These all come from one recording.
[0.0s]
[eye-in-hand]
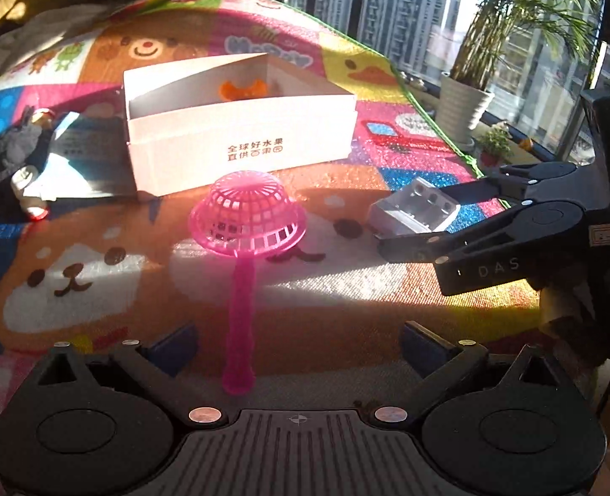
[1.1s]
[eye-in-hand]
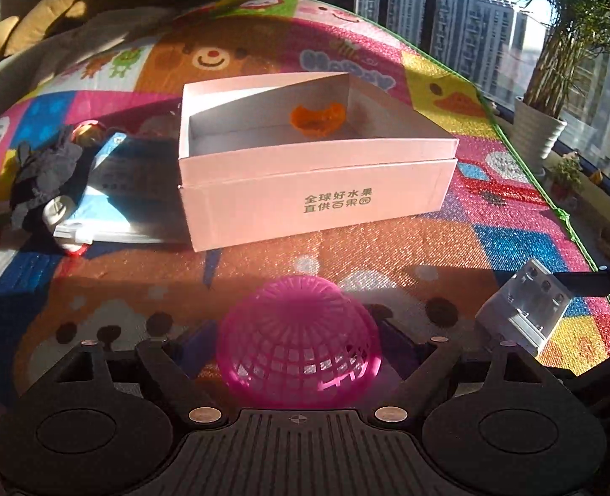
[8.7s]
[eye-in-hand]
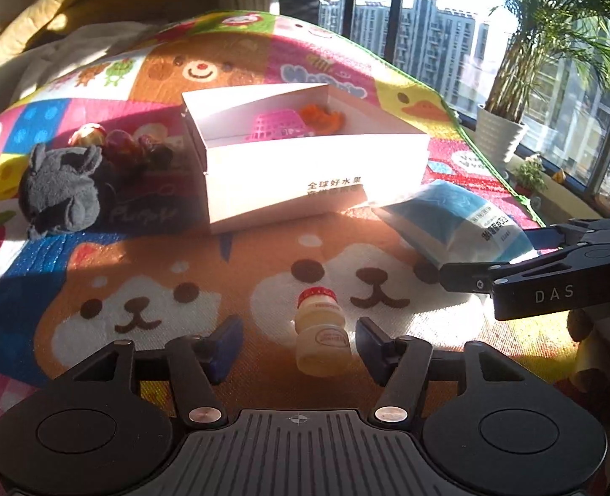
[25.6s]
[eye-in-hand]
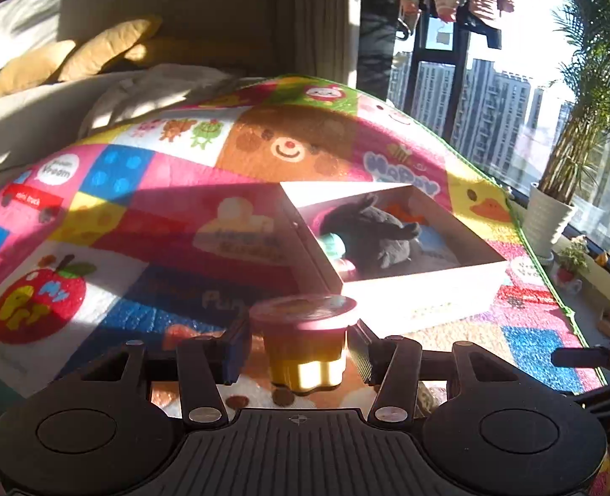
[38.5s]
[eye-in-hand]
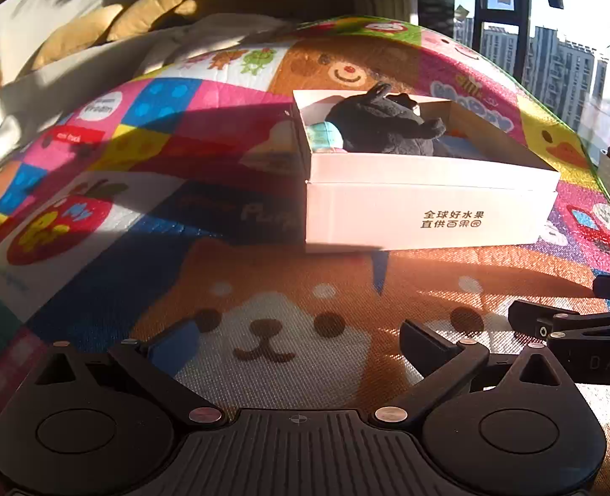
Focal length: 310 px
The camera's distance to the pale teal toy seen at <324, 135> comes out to 206 millimetres.
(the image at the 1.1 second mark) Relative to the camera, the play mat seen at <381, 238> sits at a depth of 223 millimetres.
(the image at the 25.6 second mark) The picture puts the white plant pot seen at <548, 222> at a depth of 1364 millimetres.
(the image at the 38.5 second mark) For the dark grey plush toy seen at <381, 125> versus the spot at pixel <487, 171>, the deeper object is the dark grey plush toy seen at <381, 125>.
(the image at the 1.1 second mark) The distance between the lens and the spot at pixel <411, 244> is 220 millimetres.
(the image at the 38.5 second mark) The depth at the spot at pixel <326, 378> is 136 millimetres.
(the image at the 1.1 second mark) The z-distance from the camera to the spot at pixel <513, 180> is 312 millimetres.
